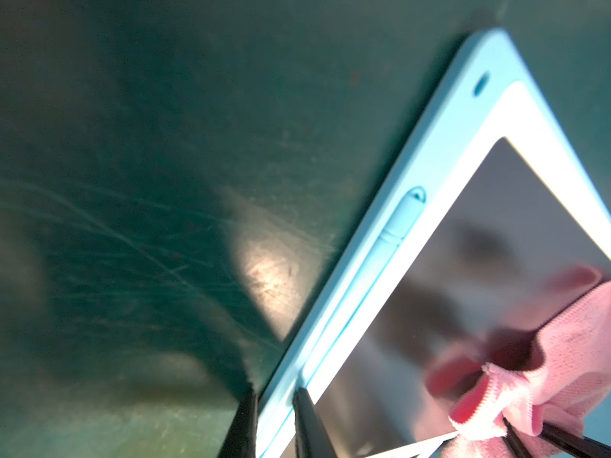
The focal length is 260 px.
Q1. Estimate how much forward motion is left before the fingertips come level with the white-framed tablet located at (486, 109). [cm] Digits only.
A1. 0.7

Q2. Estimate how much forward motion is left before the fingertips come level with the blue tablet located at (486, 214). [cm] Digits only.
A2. 1.5

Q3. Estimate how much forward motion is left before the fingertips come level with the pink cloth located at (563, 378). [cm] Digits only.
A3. 6.3

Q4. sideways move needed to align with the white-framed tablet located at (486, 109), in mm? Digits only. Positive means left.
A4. -51

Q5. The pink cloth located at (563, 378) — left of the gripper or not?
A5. No.

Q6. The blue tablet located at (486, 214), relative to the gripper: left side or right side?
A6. right

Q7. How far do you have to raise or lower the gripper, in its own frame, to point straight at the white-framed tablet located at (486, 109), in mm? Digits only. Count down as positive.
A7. -84

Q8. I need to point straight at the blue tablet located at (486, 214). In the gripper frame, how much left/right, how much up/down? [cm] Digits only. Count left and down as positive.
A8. (-6.8, -5.4)

